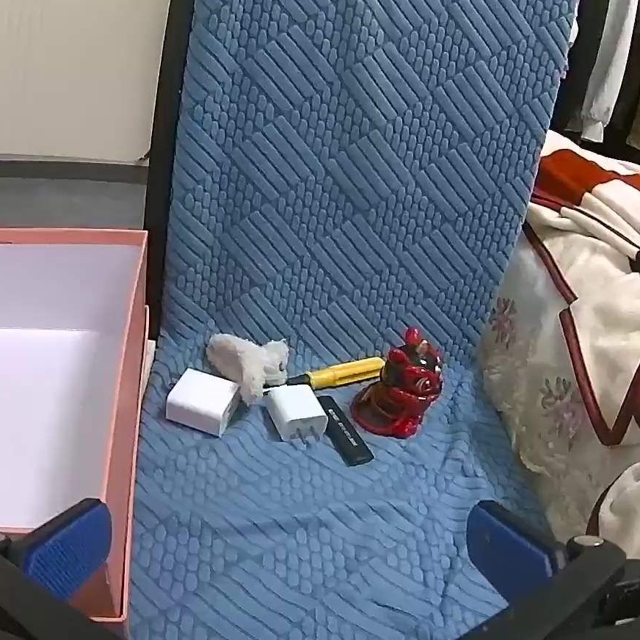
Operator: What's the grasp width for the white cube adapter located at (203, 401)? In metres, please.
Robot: 0.057 metres
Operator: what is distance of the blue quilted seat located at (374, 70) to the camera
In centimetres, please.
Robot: 43.5 centimetres
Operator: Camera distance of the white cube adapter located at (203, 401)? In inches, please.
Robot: 18.3 inches
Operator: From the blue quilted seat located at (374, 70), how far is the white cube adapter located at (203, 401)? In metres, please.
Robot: 0.333 metres
